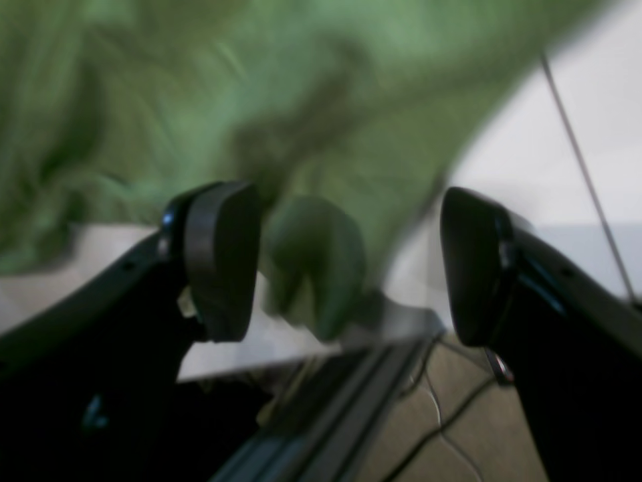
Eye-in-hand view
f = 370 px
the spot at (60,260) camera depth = 10.5in
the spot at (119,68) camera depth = 6.8in
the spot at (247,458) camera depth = 9.5in
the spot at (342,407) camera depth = 11.2in
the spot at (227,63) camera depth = 5.6in
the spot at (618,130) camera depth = 3.8in
